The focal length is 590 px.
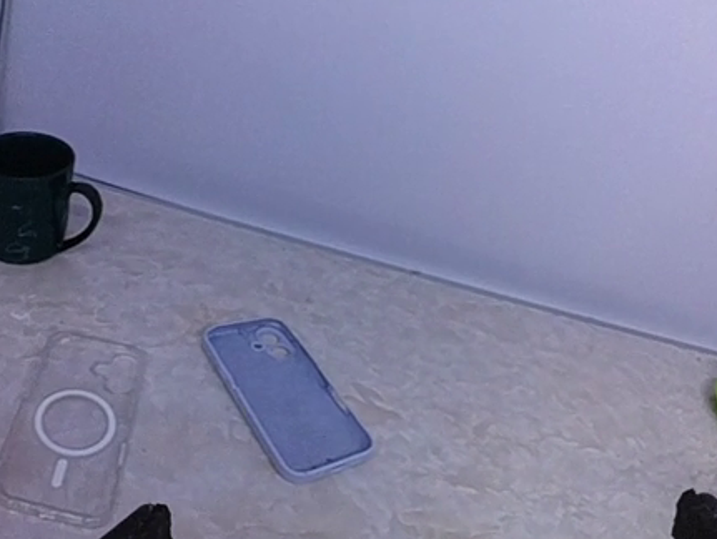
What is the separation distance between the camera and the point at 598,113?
579 mm

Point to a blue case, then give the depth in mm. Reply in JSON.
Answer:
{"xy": [288, 398], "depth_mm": 428}

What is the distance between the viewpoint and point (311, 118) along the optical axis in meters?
0.58

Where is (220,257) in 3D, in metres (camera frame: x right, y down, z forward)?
(-0.132, -0.011, 0.554)

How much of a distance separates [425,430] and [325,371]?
9.2cm

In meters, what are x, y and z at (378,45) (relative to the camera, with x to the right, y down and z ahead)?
(0.017, -0.218, 0.546)

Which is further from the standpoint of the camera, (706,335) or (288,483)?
(706,335)

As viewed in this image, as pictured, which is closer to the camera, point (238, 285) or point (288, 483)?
point (288, 483)

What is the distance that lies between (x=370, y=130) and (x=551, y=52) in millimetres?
204

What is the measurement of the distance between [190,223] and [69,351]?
22.0 centimetres

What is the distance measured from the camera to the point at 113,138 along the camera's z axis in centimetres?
59.4

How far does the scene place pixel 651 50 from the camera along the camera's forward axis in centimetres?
53.8

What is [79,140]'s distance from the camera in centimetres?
59.3

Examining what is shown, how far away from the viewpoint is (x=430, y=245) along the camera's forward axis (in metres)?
0.66

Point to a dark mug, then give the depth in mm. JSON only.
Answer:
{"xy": [30, 195], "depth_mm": 410}

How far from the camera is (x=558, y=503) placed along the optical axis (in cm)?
41.4

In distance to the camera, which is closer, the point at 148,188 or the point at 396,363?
the point at 396,363

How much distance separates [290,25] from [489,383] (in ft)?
1.27

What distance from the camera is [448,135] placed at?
23.42 inches
